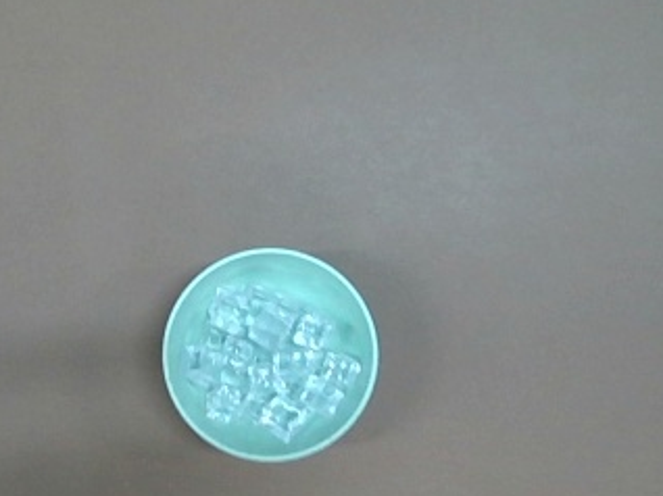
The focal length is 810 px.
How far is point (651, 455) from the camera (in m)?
0.559
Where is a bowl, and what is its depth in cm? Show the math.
Location: (303, 278)
Endpoints: (163, 355), (378, 355)
Apparent span = 378 - 163 = 215 px
True span ≈ 13.5 cm
Distance = focal length * true span / apparent span = 810 * 13.5 / 215 = 50.9 cm
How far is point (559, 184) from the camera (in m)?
0.536
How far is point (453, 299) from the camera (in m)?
0.545
